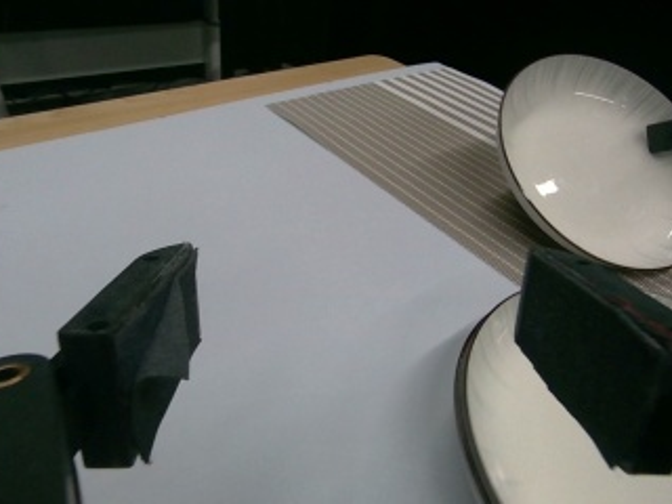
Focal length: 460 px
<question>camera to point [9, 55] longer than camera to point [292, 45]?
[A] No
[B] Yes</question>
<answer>[A]</answer>
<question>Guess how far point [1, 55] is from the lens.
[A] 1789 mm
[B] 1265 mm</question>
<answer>[B]</answer>
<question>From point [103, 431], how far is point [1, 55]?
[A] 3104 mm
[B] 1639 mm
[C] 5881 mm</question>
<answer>[B]</answer>
